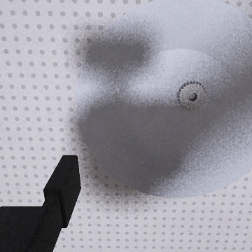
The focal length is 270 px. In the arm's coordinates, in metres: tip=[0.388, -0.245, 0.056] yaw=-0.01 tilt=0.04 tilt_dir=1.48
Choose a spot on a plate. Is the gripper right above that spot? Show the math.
Plate: at (150, 111)
Where the gripper would land: (158, 95)
Gap right in the image ≈ -0.005 m
Gap up in the image ≈ -0.014 m
Image right, in the arm's axes = (cos(yaw), sin(yaw)) = (cos(-0.01), sin(-0.01)) = (1.000, -0.010)
Image up, in the arm's axes = (-sin(yaw), cos(yaw)) = (0.010, 1.000)
Move = gap right × image right + gap up × image up = -0.005 × (1.000, -0.010) + (-0.014) × (0.010, 1.000) = (-0.005, -0.014) m
Target = tip + move = (0.388, -0.245) + (-0.005, -0.014) = (0.383, -0.259) m
Length of the move = √((-0.005)² + (-0.014)²) = 0.015 m
Lined up (within 0.02 m)? 0.015 < 0.02, so yes
